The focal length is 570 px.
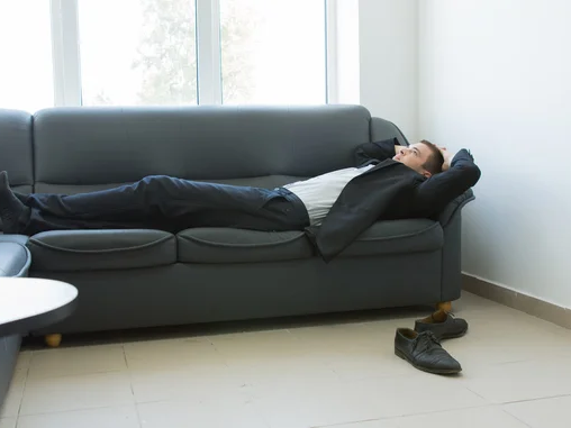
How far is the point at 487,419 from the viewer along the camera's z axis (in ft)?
4.76

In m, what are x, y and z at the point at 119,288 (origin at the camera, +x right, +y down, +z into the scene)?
(-0.60, 0.27, 2.08)

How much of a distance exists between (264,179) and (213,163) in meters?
0.26

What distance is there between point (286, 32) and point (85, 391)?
2588mm

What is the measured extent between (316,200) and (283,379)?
2.74ft

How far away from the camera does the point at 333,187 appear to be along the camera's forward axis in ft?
7.94

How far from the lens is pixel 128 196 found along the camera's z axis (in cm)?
224

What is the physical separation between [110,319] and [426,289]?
128 centimetres

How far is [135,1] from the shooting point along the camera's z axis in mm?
3285

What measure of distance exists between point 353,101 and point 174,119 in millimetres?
1182

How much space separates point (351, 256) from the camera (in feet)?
7.58

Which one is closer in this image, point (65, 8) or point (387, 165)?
point (387, 165)

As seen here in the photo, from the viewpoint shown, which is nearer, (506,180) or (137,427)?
(137,427)

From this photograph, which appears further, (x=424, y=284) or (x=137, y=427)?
(x=424, y=284)

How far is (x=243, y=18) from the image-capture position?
137 inches

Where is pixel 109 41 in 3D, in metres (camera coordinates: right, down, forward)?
(-1.00, -0.99, 3.26)

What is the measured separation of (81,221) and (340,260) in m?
1.03

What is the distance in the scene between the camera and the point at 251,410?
1516 millimetres

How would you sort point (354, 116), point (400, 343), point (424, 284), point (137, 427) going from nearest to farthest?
point (137, 427)
point (400, 343)
point (424, 284)
point (354, 116)

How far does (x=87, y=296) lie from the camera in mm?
2057

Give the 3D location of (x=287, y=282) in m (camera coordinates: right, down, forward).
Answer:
(0.01, 0.27, 2.26)

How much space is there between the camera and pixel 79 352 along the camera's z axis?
203 centimetres

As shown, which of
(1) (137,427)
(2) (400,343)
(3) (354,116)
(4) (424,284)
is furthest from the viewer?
(3) (354,116)
